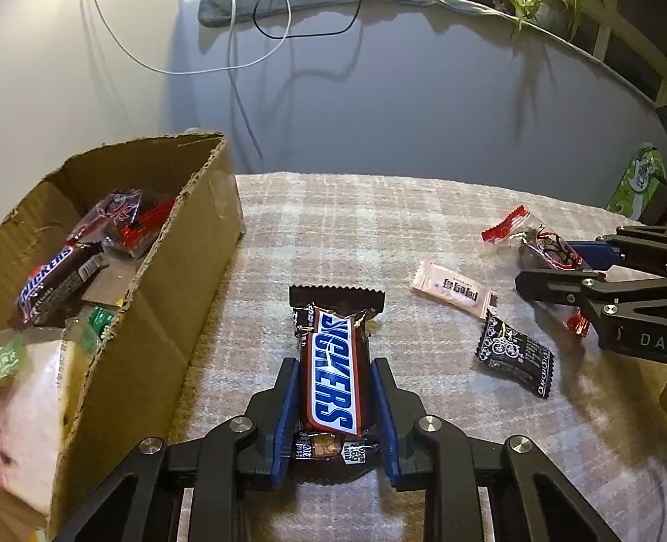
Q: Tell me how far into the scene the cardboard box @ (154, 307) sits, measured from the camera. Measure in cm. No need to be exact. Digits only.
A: 9
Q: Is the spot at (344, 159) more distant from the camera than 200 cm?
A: no
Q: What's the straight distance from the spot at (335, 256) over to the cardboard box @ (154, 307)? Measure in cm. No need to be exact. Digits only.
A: 10
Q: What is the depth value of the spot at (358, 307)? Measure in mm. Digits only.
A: 134
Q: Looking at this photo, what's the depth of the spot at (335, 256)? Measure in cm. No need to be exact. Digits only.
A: 17
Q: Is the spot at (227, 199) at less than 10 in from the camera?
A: yes
